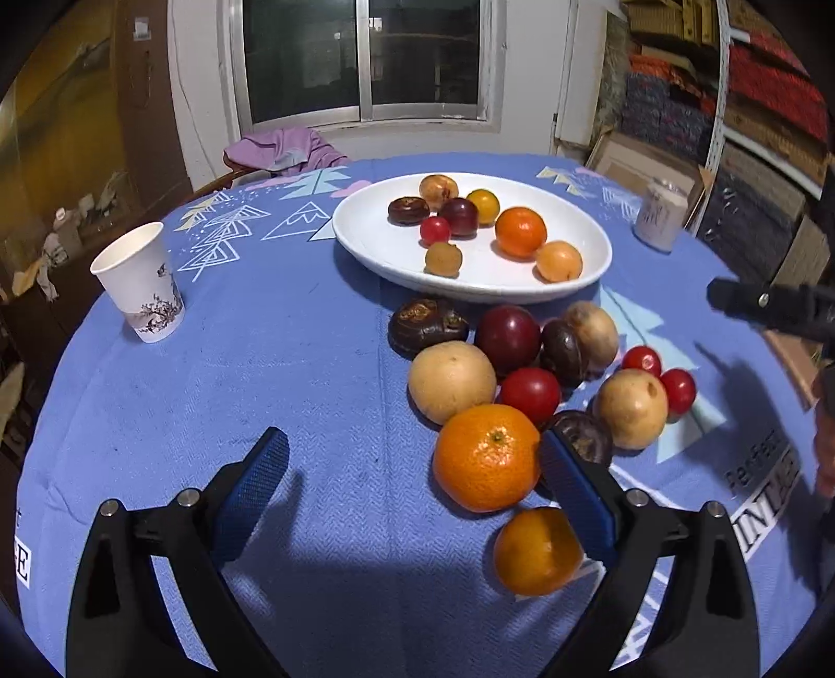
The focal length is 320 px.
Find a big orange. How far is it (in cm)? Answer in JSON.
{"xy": [485, 462], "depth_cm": 11.0}
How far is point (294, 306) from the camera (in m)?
0.231
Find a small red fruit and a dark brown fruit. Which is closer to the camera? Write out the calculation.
Small red fruit: pixel (528, 389), depth ≈ 14.8 cm
Dark brown fruit: pixel (424, 323), depth ≈ 18.5 cm
Compare the depths: 14.8 < 18.5
Answer: small red fruit
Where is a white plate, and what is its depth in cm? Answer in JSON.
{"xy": [386, 248], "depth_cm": 27.5}
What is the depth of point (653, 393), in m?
0.129
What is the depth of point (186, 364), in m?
0.189
